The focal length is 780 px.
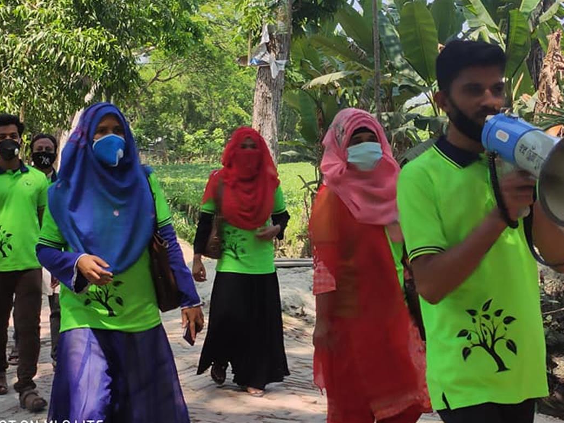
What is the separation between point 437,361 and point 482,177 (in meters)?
0.58

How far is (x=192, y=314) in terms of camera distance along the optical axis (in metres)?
3.46

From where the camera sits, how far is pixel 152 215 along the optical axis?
11.4 ft

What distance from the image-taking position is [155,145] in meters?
52.2

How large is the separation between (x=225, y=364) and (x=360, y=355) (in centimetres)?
245

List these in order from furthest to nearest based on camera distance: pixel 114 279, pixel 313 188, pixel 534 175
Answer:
pixel 313 188 > pixel 114 279 > pixel 534 175

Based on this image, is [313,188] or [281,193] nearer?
[281,193]

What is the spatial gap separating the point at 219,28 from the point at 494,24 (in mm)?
14681

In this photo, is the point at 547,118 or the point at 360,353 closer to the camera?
the point at 360,353

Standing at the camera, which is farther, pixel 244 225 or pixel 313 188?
pixel 313 188

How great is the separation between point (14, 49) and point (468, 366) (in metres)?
9.78

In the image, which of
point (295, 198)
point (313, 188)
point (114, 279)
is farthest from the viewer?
point (295, 198)

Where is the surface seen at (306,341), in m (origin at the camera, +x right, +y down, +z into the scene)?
(0.26, 1.39, 8.31)

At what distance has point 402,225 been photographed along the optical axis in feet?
7.76

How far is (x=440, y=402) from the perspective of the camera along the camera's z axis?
7.85 ft

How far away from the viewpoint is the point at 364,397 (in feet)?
11.4

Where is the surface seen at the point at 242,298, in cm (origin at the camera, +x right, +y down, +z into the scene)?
(-29, 63, 564)

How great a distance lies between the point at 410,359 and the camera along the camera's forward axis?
354cm

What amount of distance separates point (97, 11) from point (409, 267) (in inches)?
350

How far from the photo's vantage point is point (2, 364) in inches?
215

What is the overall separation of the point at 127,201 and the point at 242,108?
1627 inches

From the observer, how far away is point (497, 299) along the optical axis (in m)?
2.30

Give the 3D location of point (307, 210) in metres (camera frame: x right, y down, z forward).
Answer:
(0.55, -0.02, 16.82)
